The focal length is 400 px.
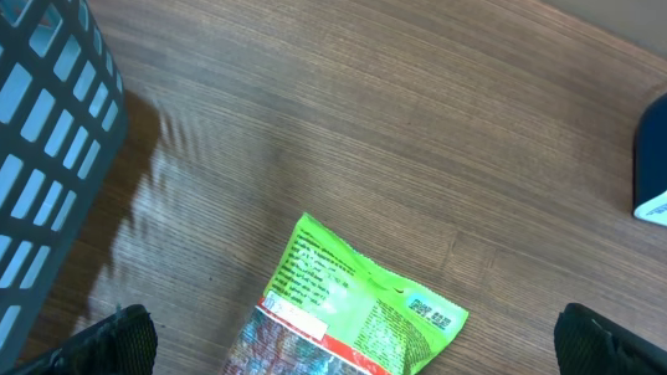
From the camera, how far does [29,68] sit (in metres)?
0.195

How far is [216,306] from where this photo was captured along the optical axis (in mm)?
304

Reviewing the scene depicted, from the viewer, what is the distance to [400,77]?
0.380 meters

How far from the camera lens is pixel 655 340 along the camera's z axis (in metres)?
0.325

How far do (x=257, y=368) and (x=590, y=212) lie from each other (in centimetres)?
31.4

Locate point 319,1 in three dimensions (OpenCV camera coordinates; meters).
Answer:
(-0.013, -0.184, 0.397)

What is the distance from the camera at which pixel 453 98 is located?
0.378 metres

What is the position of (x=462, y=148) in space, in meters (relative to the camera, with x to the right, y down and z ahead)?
(0.119, -0.036, 0.363)

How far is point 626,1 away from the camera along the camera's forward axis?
15.45 inches

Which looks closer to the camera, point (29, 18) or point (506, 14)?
point (29, 18)

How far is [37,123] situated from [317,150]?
19.4 centimetres

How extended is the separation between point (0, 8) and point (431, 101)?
1.005ft

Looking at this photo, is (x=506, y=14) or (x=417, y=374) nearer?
(x=417, y=374)

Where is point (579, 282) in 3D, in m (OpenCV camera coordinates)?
(0.213, 0.082, 0.334)

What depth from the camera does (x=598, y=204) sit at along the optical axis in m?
0.359

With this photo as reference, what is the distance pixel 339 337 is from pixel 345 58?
0.812 feet

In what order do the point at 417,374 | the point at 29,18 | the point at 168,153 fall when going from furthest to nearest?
the point at 168,153, the point at 417,374, the point at 29,18

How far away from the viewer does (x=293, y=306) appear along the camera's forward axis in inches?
10.93

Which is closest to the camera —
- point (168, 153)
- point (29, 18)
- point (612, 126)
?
point (29, 18)

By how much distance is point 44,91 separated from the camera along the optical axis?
20.9 centimetres

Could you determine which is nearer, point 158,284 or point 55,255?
point 55,255

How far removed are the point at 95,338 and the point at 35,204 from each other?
192mm

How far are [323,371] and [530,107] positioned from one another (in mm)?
307
